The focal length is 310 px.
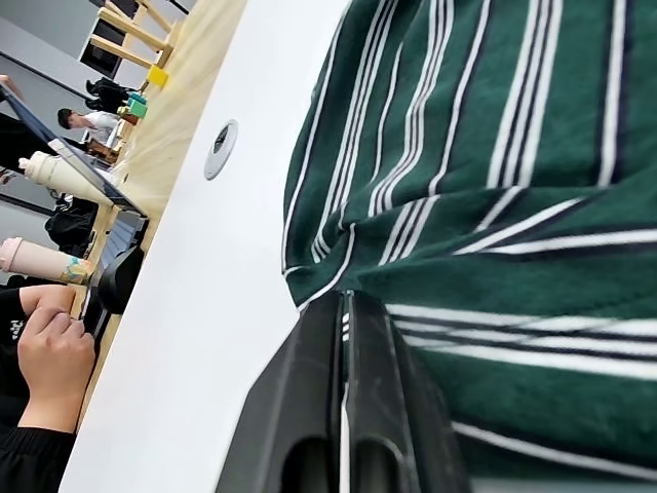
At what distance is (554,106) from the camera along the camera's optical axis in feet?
0.264

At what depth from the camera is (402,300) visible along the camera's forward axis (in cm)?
8.7

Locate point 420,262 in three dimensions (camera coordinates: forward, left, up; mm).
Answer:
(86, -24, 1)

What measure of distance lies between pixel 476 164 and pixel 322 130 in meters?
0.106

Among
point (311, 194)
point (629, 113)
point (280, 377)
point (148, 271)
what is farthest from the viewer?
point (148, 271)

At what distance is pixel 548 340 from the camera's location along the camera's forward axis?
2.57 inches

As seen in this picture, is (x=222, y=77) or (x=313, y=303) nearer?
(x=313, y=303)

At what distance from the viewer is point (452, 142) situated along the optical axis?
9.4cm

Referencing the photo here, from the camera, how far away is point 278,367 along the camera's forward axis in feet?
0.205

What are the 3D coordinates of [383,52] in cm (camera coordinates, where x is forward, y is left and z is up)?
(15.8, -2.4, 10.9)

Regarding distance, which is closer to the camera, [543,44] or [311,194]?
[543,44]

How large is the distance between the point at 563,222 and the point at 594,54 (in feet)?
0.219

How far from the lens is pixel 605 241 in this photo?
61 mm

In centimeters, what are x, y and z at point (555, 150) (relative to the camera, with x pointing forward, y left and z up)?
(7.3, -5.2, 2.8)

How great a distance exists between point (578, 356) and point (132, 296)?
1.393ft

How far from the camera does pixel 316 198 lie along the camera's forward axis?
6.24 inches

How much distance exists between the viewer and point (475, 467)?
0.067 metres

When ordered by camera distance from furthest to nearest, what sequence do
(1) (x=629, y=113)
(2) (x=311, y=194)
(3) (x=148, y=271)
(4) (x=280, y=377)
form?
(3) (x=148, y=271) > (2) (x=311, y=194) > (1) (x=629, y=113) > (4) (x=280, y=377)

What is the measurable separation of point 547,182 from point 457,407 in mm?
57

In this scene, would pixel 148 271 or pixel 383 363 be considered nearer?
pixel 383 363

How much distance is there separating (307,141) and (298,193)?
0.031m

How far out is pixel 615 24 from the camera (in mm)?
90

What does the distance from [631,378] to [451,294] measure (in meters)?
0.037
